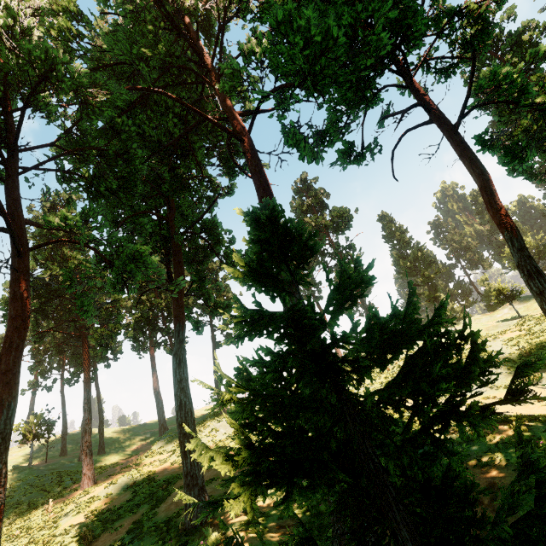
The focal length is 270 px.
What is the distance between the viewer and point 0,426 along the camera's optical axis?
646cm

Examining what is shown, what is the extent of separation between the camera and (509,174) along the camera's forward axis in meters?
19.0

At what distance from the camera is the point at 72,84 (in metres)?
7.38

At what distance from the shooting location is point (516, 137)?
689 inches

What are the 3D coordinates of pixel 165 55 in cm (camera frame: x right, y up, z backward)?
(-420, 852, -1071)

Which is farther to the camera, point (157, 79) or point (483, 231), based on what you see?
point (483, 231)

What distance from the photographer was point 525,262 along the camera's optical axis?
856 cm

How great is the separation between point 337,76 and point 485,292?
60.1 metres

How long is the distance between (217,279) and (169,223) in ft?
74.2

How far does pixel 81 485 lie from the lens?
2250cm

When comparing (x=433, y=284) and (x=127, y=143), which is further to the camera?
(x=433, y=284)

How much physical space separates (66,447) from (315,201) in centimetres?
5246

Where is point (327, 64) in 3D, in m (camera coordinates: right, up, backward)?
(1.54, 5.94, -7.77)

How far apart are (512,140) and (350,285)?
25.8m

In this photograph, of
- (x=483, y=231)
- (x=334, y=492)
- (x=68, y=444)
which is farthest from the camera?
(x=483, y=231)

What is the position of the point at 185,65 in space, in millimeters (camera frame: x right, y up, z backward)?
(-3781, 8983, -11805)

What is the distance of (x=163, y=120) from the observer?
1305 centimetres

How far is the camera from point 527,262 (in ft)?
27.9

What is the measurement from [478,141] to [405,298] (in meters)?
72.0

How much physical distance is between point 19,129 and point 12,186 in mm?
1748

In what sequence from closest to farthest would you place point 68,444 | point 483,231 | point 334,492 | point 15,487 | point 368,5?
1. point 334,492
2. point 368,5
3. point 15,487
4. point 68,444
5. point 483,231

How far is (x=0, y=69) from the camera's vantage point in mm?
7062

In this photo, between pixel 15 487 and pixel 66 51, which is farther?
pixel 15 487
